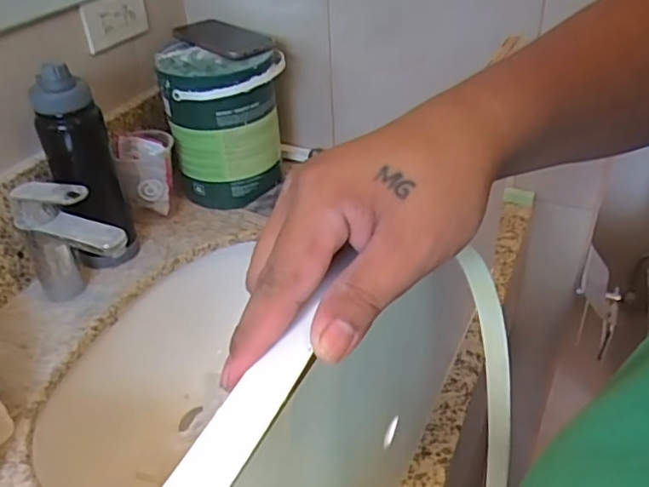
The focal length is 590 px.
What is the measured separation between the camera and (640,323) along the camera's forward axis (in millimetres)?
1742

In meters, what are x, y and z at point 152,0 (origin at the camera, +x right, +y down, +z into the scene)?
(-0.262, -0.370, 0.904)

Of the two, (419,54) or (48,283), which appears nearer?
(48,283)

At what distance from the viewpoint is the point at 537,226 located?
0.853 m

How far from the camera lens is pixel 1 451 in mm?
587

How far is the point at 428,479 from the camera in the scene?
54.1 centimetres

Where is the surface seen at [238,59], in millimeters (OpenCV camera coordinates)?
(-120, -258, 833)

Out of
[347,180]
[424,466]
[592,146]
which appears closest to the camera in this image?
[347,180]

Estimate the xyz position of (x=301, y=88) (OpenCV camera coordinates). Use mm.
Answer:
(-39, -260, 999)

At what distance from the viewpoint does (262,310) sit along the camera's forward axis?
235 millimetres

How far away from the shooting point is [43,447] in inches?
28.76

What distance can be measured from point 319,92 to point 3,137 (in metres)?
0.496

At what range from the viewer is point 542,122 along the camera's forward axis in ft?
0.914

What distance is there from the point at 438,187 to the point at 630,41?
160mm

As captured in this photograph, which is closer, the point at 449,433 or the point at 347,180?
the point at 347,180

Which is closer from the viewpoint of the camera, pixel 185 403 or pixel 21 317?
pixel 21 317

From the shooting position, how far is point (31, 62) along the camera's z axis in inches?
29.28

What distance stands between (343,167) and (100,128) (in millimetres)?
613

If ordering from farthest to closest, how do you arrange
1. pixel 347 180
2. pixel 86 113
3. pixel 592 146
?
pixel 86 113 → pixel 592 146 → pixel 347 180

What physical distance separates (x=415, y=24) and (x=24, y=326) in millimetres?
680

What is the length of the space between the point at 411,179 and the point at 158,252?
671mm

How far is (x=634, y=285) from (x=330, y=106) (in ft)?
4.023

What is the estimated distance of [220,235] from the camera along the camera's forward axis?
2.872 feet
